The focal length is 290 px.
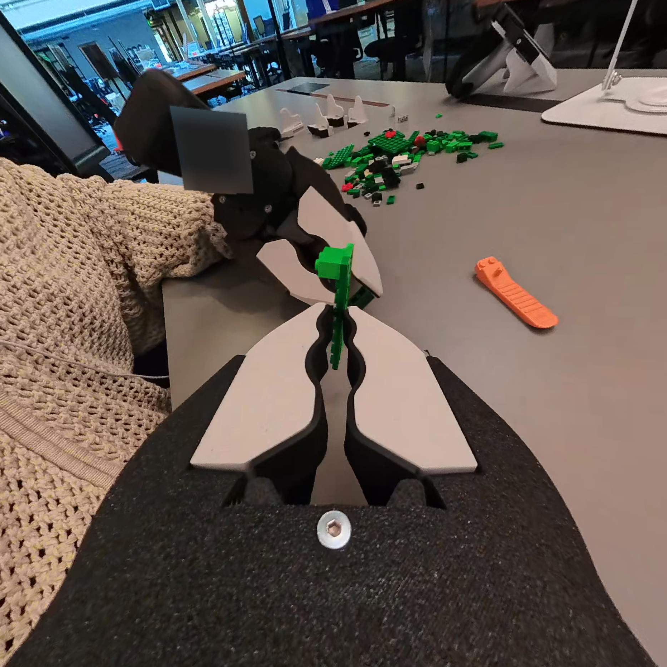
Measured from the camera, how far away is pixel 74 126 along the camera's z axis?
1.958 ft

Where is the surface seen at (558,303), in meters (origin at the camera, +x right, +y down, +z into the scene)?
(0.156, -0.021, 0.196)

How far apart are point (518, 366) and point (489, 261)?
90 mm

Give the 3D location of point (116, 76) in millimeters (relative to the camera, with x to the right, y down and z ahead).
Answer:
(-2452, -2929, 3277)

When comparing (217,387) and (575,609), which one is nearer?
(575,609)

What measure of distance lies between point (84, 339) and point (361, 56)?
4676 mm

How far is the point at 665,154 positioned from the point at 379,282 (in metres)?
0.33

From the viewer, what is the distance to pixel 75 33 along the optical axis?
4.38 m

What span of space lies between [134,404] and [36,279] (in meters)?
0.13

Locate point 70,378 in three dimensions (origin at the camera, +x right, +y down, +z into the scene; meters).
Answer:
(-0.207, 0.035, 0.232)

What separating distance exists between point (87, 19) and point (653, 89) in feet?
23.74

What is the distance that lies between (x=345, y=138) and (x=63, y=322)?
1.682ft

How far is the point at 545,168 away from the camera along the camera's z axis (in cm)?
30.9

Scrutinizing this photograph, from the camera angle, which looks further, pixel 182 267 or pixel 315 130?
pixel 315 130

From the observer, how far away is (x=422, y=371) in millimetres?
88

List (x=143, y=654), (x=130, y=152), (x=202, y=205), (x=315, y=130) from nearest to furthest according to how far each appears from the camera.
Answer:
(x=143, y=654), (x=130, y=152), (x=202, y=205), (x=315, y=130)

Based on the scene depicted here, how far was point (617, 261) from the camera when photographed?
0.21 meters

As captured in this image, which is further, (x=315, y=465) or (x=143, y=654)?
(x=315, y=465)

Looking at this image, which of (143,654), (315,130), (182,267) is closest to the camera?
(143,654)

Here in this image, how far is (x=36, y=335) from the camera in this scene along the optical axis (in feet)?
0.71

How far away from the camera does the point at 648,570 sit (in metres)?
0.11

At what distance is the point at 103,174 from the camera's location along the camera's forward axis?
0.74m

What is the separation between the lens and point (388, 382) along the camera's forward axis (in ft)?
0.28
